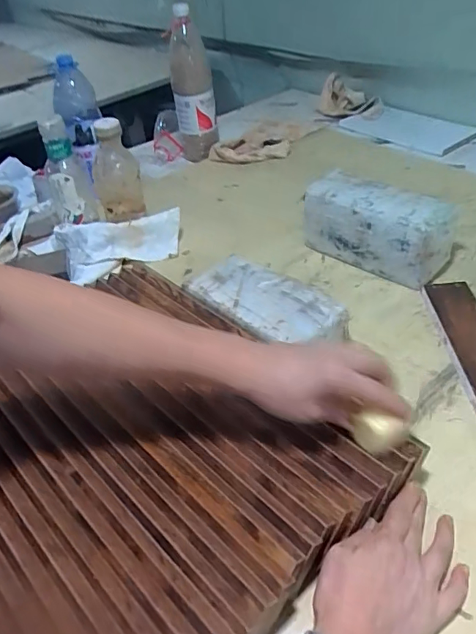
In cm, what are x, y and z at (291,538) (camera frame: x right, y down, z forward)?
(4.3, 17.9, 40.9)

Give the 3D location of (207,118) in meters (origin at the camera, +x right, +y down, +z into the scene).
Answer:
(-0.068, -0.440, 1.126)

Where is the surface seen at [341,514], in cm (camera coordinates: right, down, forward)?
(8.6, 16.3, 41.9)

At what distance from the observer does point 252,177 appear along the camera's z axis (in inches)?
40.67

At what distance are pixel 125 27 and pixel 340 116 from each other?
1.357 metres

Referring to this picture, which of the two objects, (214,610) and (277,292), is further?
(277,292)

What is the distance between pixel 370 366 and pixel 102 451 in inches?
10.39

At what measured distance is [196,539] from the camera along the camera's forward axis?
1.359 feet

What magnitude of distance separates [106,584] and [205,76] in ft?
3.356

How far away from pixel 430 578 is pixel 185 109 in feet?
3.240

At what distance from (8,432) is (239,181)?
687 millimetres

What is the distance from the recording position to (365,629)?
359mm

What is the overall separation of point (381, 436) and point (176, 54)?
100.9cm

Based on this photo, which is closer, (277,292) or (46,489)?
(46,489)

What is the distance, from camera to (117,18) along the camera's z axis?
2176mm

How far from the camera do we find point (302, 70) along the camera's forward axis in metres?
1.391

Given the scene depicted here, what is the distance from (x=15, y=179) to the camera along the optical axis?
3.994ft

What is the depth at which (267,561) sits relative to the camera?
397mm

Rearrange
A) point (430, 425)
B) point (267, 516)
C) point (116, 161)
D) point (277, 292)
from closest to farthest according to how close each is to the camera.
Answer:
point (267, 516), point (430, 425), point (277, 292), point (116, 161)

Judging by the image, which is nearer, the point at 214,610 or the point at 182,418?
the point at 214,610

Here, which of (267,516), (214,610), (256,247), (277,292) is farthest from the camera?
(256,247)

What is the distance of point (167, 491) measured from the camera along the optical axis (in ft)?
1.477

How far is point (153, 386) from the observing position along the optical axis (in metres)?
0.539
